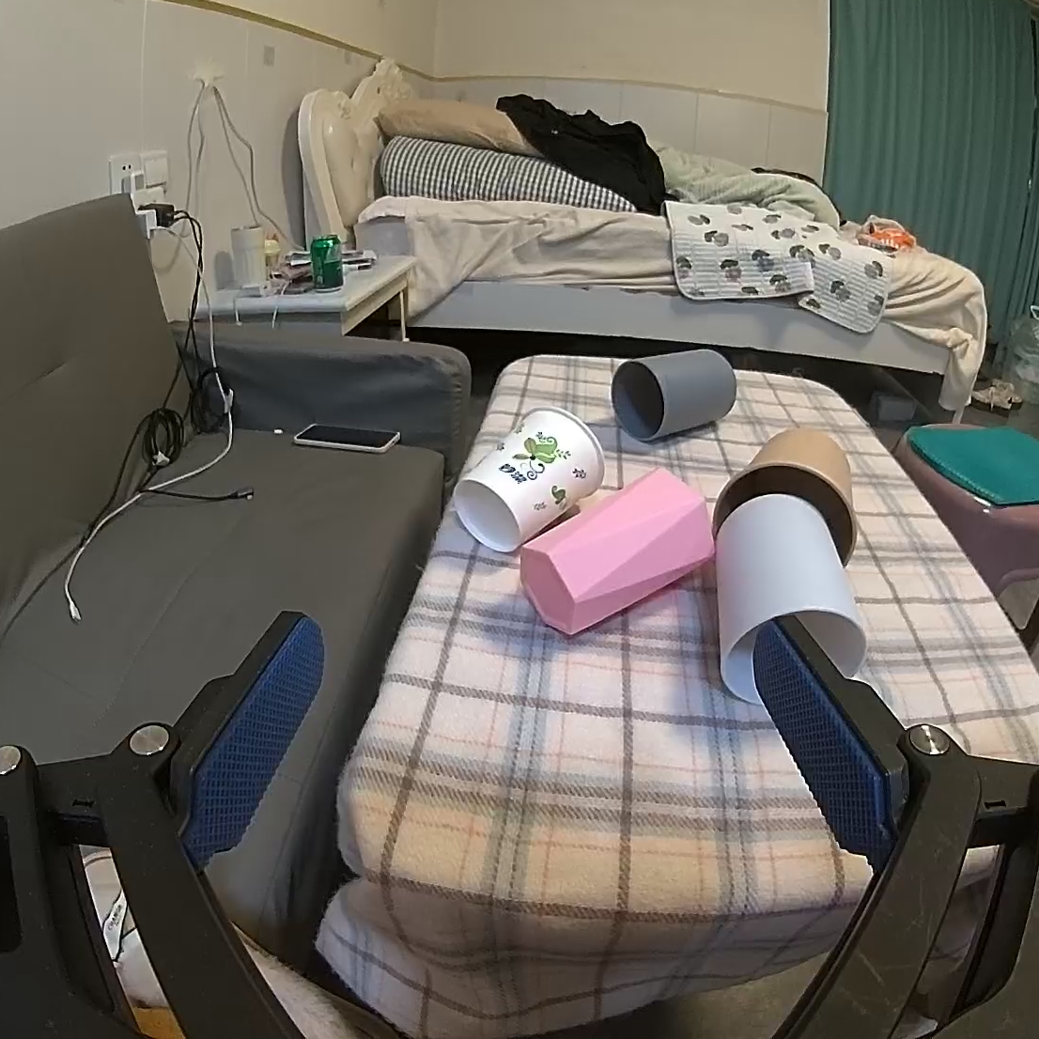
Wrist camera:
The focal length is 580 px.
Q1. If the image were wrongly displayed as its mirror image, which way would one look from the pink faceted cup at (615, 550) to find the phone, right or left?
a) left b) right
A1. b

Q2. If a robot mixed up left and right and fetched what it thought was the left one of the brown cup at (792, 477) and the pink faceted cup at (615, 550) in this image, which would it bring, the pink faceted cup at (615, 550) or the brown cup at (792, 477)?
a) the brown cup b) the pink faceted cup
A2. a

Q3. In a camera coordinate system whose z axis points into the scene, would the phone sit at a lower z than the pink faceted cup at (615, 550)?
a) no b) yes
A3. a

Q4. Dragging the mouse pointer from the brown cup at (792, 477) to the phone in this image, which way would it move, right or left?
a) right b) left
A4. b

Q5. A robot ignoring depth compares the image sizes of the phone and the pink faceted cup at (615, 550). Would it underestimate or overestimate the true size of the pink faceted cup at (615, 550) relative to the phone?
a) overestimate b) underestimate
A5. a

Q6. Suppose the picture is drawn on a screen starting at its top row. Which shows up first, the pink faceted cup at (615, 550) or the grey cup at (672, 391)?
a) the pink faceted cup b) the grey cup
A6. b

